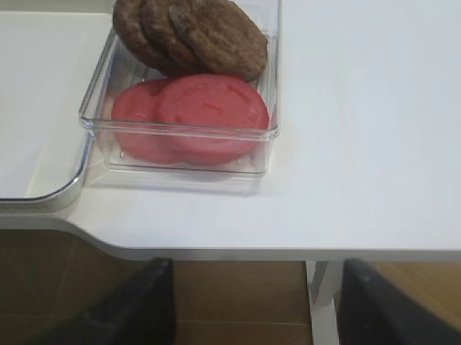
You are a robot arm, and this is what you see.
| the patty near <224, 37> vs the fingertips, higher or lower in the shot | higher |
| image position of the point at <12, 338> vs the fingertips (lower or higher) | lower |
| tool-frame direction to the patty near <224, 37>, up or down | up |
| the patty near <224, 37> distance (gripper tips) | 0.30 m |
